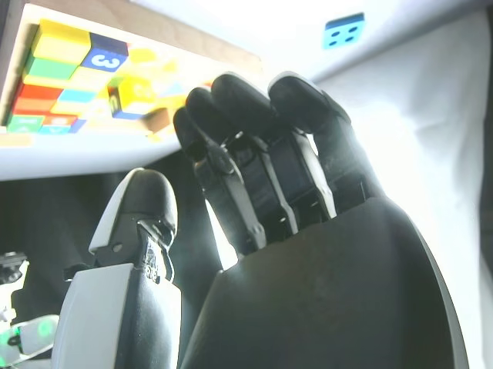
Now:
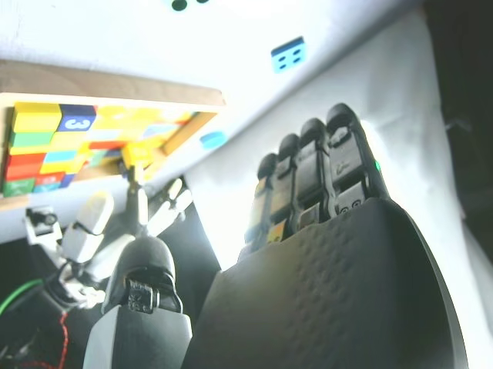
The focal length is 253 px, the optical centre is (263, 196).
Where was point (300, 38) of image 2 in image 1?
[361, 15]
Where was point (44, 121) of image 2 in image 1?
[69, 50]
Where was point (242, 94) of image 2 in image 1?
[279, 67]
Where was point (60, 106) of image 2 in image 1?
[90, 35]
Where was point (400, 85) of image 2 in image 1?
[448, 89]
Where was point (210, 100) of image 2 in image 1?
[249, 65]
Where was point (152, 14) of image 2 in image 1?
out of view
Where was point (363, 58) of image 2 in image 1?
[415, 52]
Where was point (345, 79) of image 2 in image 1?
[391, 71]
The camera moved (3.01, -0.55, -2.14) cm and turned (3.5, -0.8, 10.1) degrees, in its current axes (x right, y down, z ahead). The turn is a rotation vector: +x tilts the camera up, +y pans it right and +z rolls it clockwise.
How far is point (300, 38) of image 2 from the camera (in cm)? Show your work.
Match in image 1: (361, 15)
Lens distortion: small
Corrected for the turn = (361, 15) rotated by (-3.5, 0.8, -10.1) degrees = (330, 23)
Parallax in x = 330 − 300 = 30 px
Pixels from centre = 330 − 263 = 67 px
Depth = (focal length × move right − pixels from centre × move ahead) ÷ parallax = (253 × 3.01 − 67 × (-2.14)) ÷ 30 = (761.53 − (-143.38)) ÷ 30 = 904.91 ÷ 30 = 30.2 cm
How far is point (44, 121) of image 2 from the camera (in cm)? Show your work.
Match in image 1: (69, 50)
Lens distortion: small
Corrected for the turn = (69, 50) rotated by (-3.5, 0.8, -10.1) degrees = (60, 105)
Parallax in x = 60 − 44 = 16 px
Pixels from centre = 60 − 263 = -203 px
Depth = (focal length × move right − pixels from centre × move ahead) ÷ parallax = (253 × 3.01 − (-203) × (-2.14)) ÷ 16 = (761.53 − 434.42) ÷ 16 = 327.11 ÷ 16 = 20.4 cm
